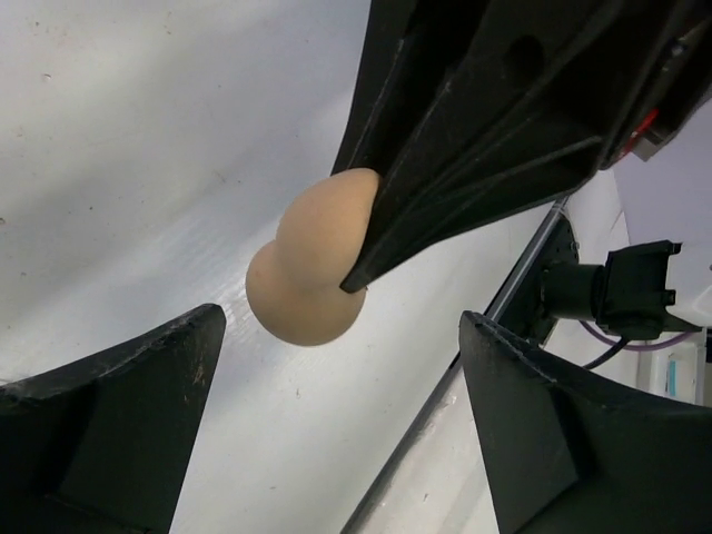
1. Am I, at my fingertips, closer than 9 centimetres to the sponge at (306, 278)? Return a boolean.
True
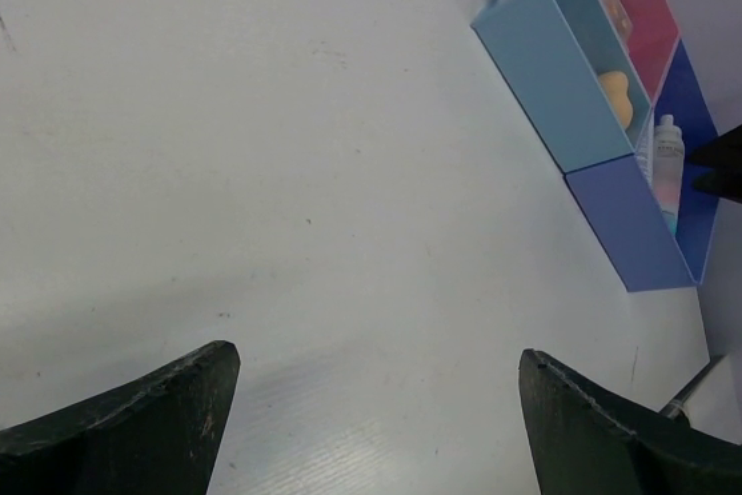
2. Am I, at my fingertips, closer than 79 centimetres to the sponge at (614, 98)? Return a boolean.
True
